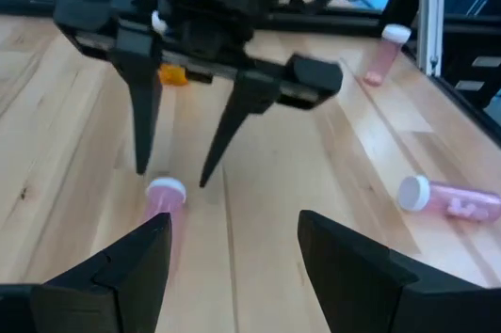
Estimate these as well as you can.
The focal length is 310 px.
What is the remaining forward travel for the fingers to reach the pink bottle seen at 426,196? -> Around 102 mm
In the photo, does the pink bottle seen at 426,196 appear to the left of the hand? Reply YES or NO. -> NO
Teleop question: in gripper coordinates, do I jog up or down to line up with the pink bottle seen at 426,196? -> Down
